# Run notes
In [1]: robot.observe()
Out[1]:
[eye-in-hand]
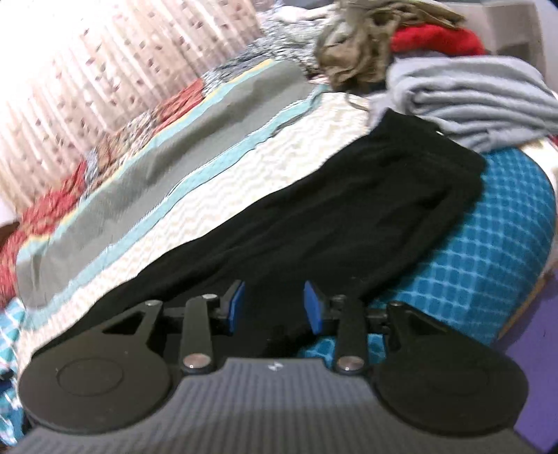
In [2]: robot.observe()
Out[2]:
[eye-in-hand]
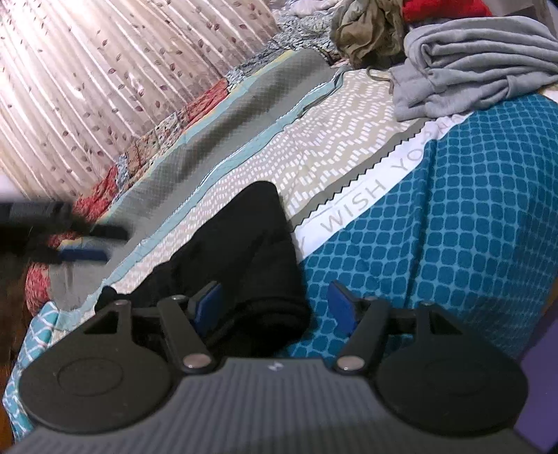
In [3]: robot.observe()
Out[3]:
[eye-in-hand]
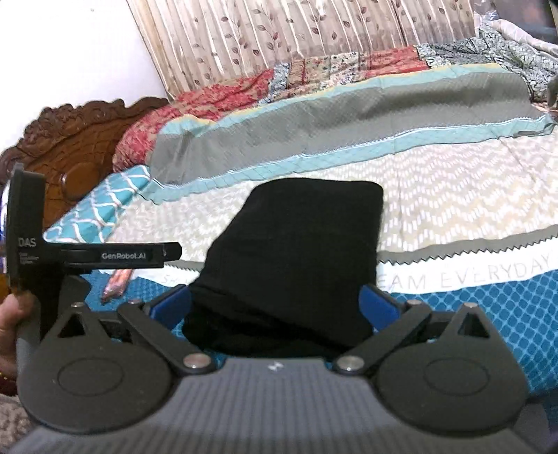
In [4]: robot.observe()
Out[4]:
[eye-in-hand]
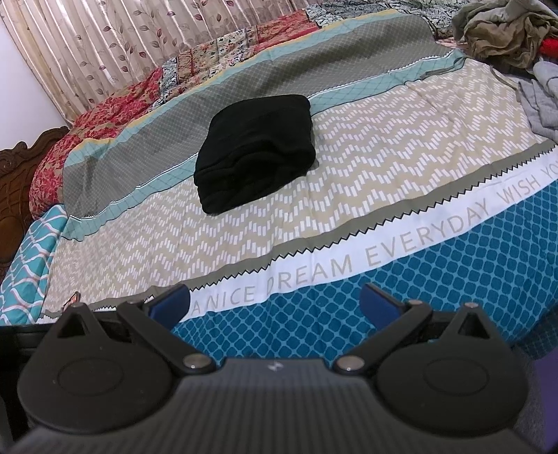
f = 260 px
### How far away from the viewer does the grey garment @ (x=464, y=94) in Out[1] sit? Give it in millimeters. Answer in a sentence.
It's 169 mm away.

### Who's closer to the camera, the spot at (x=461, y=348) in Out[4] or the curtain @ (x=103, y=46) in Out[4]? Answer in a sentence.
The spot at (x=461, y=348) in Out[4] is in front.

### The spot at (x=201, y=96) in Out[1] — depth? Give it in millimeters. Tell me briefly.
Maybe 780 mm.

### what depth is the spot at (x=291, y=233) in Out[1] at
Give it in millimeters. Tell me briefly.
Roughly 246 mm from the viewpoint.

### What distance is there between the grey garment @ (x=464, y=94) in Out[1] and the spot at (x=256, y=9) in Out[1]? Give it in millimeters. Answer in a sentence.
I'd say 1371 mm.

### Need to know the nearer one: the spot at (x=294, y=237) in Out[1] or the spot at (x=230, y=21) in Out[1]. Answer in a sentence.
The spot at (x=294, y=237) in Out[1] is closer to the camera.

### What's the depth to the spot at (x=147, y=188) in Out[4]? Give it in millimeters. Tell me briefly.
Roughly 613 mm.

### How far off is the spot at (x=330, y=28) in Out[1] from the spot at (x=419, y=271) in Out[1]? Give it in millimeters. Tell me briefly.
Around 454 mm.

